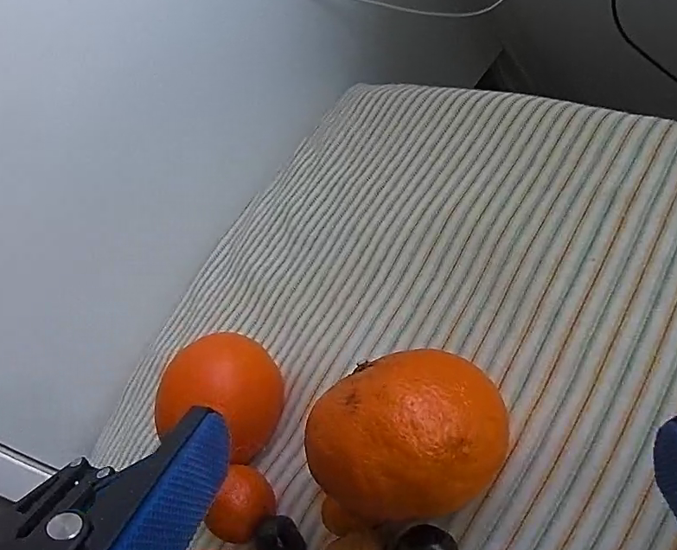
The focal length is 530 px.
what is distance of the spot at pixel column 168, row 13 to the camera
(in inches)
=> 13.6 inches.
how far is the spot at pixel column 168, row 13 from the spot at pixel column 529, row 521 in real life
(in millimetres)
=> 385 millimetres.
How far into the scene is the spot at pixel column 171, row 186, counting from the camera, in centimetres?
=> 39.1 centimetres.
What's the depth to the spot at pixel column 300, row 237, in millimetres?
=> 353 millimetres.
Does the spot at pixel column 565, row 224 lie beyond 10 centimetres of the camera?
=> Yep.
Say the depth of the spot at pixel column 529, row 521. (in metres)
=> 0.168 metres.
